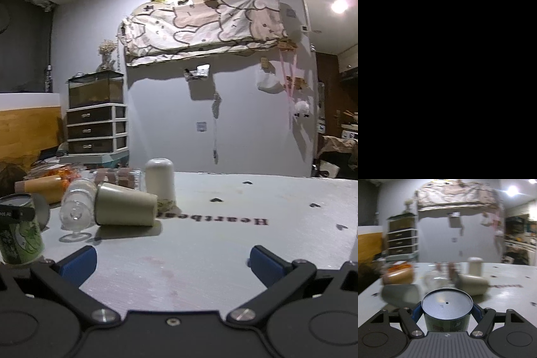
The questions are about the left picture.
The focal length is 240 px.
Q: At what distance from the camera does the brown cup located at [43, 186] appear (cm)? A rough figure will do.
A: 51
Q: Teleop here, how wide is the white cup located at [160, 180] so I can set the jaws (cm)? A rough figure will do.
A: 6
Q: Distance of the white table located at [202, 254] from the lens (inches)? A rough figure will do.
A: 13
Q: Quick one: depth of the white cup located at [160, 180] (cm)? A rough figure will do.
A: 47
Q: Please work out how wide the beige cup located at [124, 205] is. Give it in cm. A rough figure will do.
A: 7
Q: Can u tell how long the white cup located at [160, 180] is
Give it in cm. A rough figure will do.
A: 11
